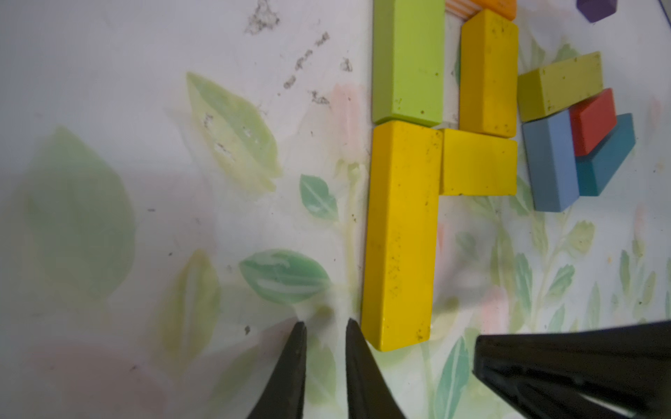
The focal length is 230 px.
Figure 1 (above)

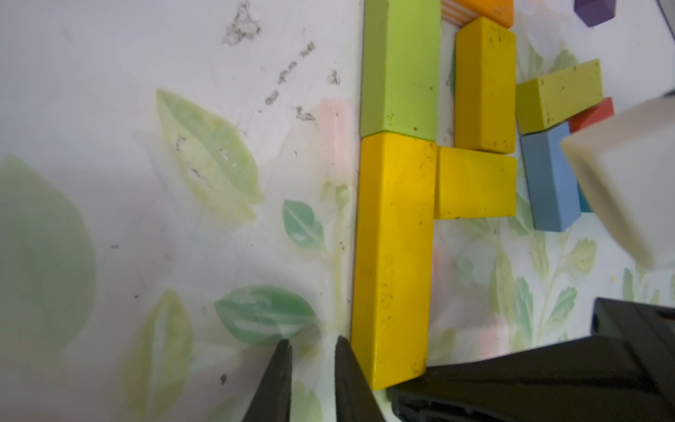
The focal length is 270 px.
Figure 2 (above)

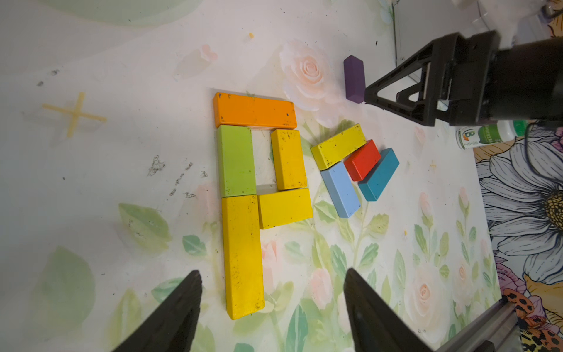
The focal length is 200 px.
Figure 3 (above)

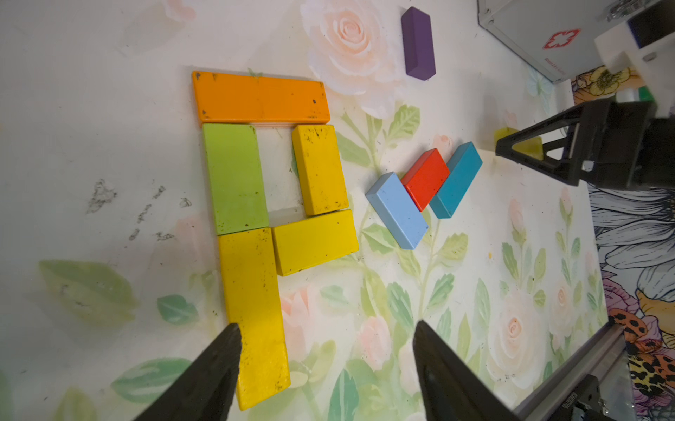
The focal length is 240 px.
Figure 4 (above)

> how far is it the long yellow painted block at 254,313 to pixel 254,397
~0.042 metres.
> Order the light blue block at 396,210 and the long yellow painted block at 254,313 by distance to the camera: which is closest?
The long yellow painted block.
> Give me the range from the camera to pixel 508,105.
~0.347 metres.
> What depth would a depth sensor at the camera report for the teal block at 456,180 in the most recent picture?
~0.242 metres.
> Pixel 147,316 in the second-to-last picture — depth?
~0.140 metres.
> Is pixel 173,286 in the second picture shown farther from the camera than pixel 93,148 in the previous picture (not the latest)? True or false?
False.
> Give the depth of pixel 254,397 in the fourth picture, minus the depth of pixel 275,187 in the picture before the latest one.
-0.079 metres.
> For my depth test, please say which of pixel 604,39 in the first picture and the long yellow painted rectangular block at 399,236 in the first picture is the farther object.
Pixel 604,39 in the first picture.
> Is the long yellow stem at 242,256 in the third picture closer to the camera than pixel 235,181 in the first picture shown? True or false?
False.
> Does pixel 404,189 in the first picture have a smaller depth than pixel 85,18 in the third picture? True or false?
True.
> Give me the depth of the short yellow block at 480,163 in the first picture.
~0.120 metres.
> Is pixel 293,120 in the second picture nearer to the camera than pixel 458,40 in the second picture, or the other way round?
Pixel 293,120 in the second picture.
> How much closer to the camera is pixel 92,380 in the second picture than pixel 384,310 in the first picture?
0.030 metres.
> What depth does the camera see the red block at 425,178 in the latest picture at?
~0.220 metres.
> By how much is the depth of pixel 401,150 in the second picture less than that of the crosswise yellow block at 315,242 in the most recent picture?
0.054 metres.
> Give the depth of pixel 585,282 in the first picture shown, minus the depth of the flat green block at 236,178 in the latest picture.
0.071 metres.
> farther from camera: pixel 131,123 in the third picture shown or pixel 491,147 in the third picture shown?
Pixel 491,147 in the third picture shown.
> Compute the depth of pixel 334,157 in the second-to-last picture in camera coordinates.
~0.241 metres.
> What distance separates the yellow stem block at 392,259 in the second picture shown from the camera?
~0.104 metres.
